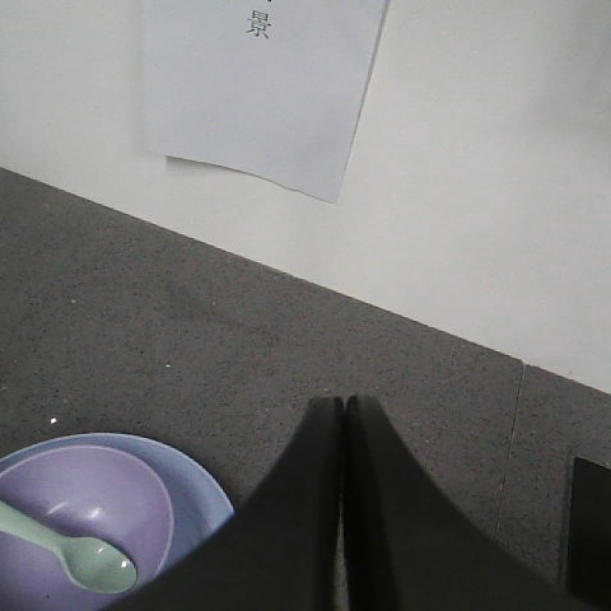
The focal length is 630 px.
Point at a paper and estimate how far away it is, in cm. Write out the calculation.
Position in the image: (259, 82)
Endpoints: (145, 100), (363, 100)
Apparent span = 363 - 145 = 218 px
Physical span: about 21.6 cm
Distance from the camera = focal length * physical span / apparent span = 630 * 21.6 / 218 = 62.4 cm
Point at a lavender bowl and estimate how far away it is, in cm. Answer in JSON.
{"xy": [85, 490], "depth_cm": 46.9}
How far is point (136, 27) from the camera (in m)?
0.606
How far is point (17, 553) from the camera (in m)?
0.437
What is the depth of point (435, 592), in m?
0.060
